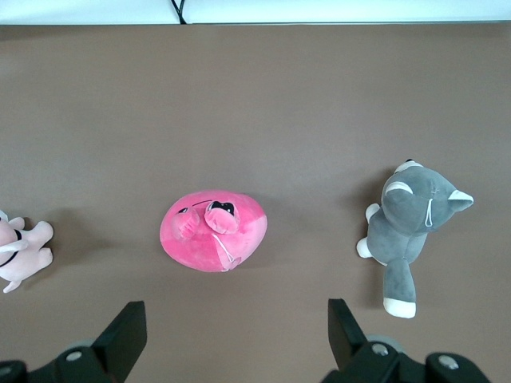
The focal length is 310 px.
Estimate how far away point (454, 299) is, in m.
0.628
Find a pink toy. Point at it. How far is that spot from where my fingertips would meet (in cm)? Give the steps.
Where the fingertips would meet: at (237, 305), depth ~ 16.4 cm
Pink toy: at (211, 229), depth ~ 47.6 cm
Forward = object depth - fingertip depth = 47.6 - 16.4 = 31.2 cm
Right of the fingertips ~ -5.9 cm
Down from the fingertips ~ -0.3 cm
Total distance = sqrt(forward**2 + right**2 + down**2) = sqrt(31.2**2 + (-5.9)**2 + (-0.3)**2) = 31.8 cm
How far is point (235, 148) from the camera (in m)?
0.636
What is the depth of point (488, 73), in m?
0.636
